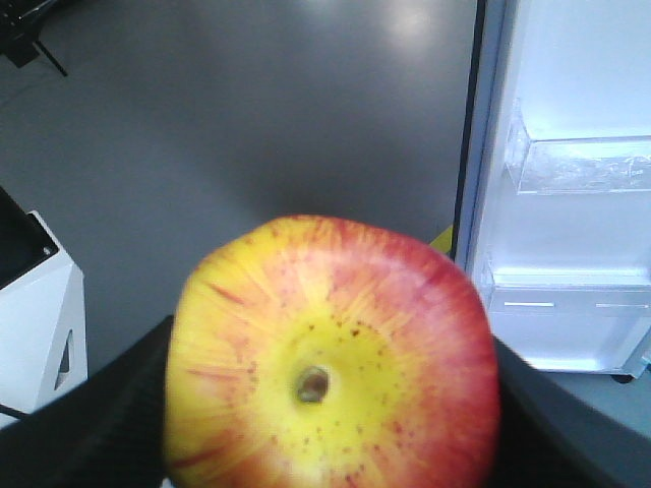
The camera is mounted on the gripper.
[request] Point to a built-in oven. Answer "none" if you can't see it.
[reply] none
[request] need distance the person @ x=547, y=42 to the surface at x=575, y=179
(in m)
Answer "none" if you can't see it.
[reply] none
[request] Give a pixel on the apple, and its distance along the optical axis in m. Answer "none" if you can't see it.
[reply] x=331, y=367, 0.09 m
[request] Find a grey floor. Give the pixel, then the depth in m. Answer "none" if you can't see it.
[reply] x=255, y=122, 1.95 m
